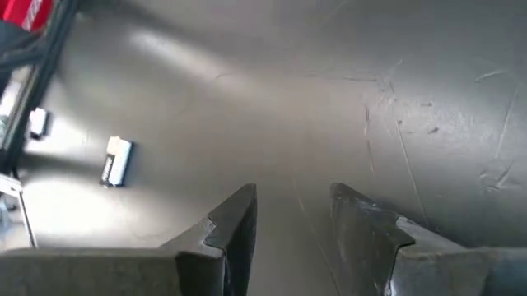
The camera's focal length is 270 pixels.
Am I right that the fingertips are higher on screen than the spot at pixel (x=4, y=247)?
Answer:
Yes.
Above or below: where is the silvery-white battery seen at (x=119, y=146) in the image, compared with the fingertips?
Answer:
The silvery-white battery seen at (x=119, y=146) appears above the fingertips in the image.
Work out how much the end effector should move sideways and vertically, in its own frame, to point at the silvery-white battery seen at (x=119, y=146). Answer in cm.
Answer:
To center the silvery-white battery seen at (x=119, y=146) on the tool axis, the gripper moves 15.0 cm left and 3.2 cm down.
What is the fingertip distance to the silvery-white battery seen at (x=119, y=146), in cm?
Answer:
The separation between the fingertips and the silvery-white battery seen at (x=119, y=146) measures 21.1 cm.
